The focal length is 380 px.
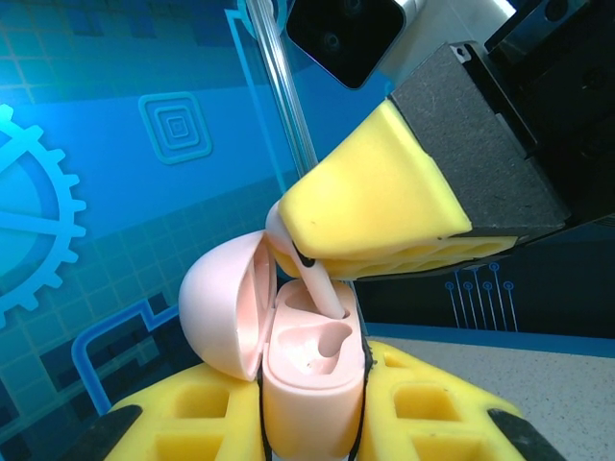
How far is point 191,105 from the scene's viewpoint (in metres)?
0.658

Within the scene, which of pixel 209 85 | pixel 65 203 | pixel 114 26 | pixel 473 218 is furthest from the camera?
pixel 209 85

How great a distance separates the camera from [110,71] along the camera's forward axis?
1.823ft

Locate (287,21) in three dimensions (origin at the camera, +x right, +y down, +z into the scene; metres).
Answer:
(-0.008, -0.086, 0.154)

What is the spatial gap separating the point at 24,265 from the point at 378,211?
523mm

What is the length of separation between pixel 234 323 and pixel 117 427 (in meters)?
0.025

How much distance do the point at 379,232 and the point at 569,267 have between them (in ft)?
2.268

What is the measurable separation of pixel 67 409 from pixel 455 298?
2.236 feet

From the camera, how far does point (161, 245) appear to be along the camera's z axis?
592 millimetres

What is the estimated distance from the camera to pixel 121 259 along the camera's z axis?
543 millimetres

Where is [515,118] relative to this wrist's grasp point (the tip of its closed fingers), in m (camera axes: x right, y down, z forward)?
(0.058, -0.066, 0.012)

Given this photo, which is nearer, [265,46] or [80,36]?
[80,36]

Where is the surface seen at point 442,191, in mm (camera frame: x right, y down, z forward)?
(29, -8, 81)

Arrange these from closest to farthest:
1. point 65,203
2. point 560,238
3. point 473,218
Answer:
point 473,218 < point 65,203 < point 560,238

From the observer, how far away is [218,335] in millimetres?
71

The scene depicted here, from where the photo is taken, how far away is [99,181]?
0.531 m

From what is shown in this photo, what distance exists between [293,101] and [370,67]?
2.274ft

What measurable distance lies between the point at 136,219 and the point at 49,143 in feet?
0.490

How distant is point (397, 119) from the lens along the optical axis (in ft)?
0.272

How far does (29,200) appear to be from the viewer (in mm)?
465

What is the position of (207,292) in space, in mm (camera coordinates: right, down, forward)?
(-20, 12, 74)

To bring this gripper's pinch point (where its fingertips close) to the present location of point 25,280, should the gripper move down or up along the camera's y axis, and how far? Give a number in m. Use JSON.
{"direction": "down", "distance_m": 0.028}

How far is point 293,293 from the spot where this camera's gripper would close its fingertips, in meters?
0.019

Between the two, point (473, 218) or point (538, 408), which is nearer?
point (473, 218)

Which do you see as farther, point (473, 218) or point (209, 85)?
point (209, 85)

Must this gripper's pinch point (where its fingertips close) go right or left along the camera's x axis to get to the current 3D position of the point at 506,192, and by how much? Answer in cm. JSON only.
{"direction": "right", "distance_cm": 4.6}

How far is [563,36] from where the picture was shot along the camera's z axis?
100mm
